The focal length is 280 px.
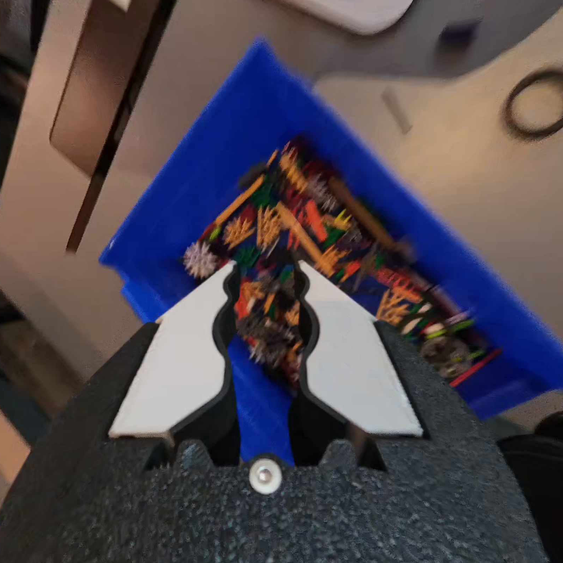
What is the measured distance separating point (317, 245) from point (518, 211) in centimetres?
15.9

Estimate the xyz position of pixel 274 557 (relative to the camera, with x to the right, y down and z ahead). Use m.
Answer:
(-0.001, 0.041, 0.040)

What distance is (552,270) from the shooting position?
0.23 metres

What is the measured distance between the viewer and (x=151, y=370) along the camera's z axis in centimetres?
7.4

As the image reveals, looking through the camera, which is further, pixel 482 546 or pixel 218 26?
pixel 218 26

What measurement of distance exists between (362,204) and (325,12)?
171 millimetres

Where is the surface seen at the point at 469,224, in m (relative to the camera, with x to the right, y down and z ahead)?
(0.155, -0.046, 0.244)

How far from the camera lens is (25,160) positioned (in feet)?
1.33

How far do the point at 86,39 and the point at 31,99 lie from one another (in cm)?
12.3

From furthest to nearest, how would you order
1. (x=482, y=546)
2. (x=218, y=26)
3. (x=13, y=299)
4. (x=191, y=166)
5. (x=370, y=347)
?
1. (x=13, y=299)
2. (x=218, y=26)
3. (x=191, y=166)
4. (x=370, y=347)
5. (x=482, y=546)

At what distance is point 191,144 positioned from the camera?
0.21 metres

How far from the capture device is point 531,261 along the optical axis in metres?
0.23

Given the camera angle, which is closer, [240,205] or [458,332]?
[458,332]

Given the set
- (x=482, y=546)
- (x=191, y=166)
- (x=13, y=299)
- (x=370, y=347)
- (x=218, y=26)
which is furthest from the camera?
(x=13, y=299)

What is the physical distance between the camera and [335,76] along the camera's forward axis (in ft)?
0.87

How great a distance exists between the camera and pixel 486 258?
24.2 centimetres

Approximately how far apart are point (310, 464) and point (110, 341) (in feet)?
1.04

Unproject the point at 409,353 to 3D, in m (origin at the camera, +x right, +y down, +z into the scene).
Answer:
(0.037, 0.021, 0.082)

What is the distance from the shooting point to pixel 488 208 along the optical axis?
23.9 cm

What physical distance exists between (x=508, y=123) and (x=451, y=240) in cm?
14.3

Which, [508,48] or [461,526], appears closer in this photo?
[461,526]

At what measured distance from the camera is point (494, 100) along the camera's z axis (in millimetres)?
232

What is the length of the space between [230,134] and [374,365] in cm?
21.2
